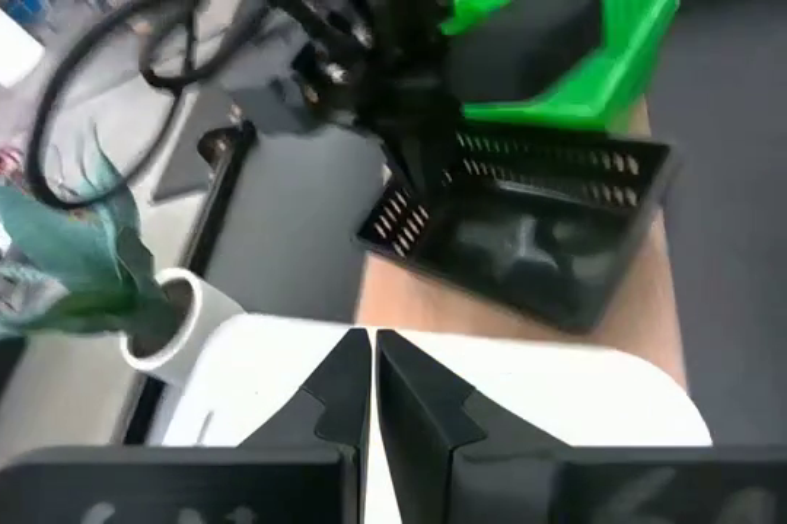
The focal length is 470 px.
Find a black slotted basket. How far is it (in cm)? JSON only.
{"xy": [534, 220], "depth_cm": 32.0}
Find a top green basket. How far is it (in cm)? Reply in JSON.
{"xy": [624, 67], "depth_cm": 25.1}
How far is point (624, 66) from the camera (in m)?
0.25
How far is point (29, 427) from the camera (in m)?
2.08
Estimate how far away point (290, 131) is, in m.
0.21
